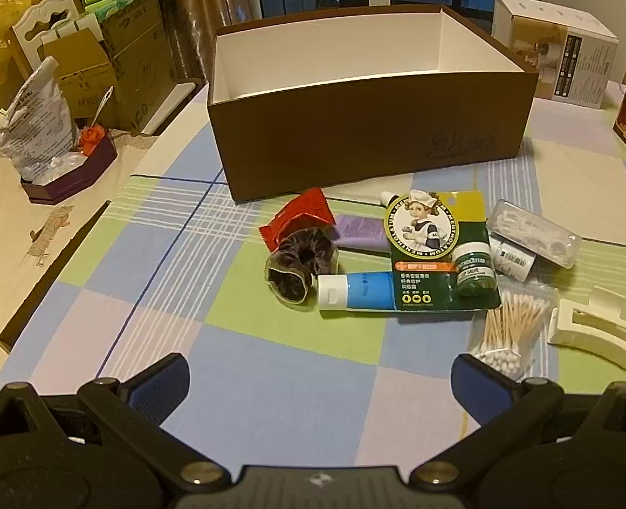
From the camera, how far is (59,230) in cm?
81.8

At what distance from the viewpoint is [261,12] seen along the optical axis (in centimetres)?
162.6

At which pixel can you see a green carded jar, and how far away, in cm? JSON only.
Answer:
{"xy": [440, 250], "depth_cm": 31.1}

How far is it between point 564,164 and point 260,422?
43.5 cm

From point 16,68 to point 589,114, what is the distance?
68.95 inches

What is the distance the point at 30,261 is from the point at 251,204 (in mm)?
689

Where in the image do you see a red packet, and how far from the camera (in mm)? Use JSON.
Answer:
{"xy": [300, 219], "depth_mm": 342}

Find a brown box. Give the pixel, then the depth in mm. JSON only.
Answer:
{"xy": [367, 142], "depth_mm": 375}

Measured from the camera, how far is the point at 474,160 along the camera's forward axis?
0.415 metres

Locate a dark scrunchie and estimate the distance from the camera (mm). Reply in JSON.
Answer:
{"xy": [300, 266], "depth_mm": 301}

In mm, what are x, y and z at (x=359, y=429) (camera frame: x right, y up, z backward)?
(31, -116, -248)

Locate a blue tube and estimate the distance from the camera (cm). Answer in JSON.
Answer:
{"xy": [357, 291], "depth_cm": 29.2}

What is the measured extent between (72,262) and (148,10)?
1141mm

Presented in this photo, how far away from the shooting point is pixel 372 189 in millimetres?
403

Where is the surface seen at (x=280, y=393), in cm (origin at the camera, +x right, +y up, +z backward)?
(-2.3, -9.7, -27.0)

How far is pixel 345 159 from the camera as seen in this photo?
387 mm

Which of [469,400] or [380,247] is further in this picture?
[380,247]

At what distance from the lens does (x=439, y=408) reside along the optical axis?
25.1 cm

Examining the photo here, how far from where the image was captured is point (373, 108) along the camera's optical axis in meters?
0.346

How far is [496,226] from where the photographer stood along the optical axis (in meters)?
0.308

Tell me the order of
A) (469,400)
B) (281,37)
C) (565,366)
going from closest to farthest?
(469,400) < (565,366) < (281,37)

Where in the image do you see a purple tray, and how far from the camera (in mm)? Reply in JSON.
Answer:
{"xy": [73, 181], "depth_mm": 887}

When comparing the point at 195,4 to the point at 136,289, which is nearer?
the point at 136,289
